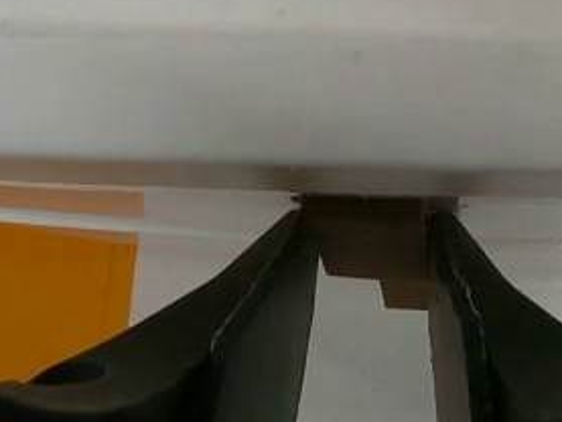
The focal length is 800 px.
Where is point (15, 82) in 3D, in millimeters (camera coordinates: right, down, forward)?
(-33, -16, 104)

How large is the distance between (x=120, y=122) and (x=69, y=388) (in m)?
0.036

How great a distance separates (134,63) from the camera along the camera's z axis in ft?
0.328

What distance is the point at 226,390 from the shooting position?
0.079 metres

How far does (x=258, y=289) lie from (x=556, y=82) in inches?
1.82

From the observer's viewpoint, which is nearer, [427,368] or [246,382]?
[246,382]

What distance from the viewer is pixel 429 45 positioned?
0.298 ft

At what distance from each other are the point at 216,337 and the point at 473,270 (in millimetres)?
40

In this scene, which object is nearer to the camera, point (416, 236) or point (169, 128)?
point (169, 128)

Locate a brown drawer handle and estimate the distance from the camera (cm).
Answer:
[374,234], 14.8 cm

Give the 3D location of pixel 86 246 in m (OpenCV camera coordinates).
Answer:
(-0.080, 0.014, 0.351)

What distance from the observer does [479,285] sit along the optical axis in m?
0.105

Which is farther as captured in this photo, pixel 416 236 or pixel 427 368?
pixel 427 368

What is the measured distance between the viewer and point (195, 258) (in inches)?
14.17

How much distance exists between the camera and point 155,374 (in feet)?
0.261

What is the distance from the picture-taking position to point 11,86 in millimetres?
104

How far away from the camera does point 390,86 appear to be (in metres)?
0.091
